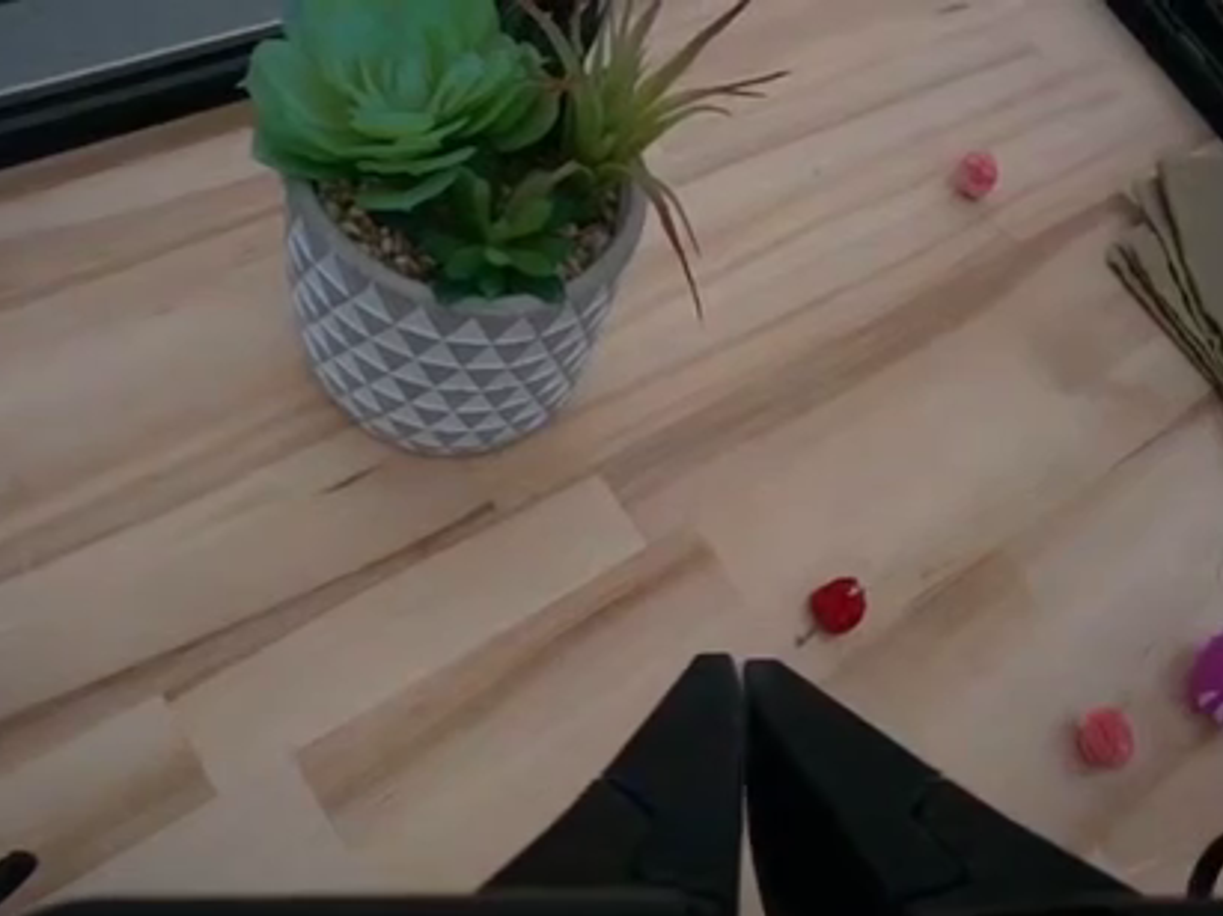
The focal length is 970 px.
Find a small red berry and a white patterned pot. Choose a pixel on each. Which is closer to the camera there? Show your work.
Small red berry: at (974, 179), depth ≈ 58.0 cm
White patterned pot: at (450, 376), depth ≈ 35.9 cm
Depths: 35.9 < 58.0
Closer: white patterned pot
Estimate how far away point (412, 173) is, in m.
0.308
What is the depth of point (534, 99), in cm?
31.4
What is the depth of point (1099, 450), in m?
0.541
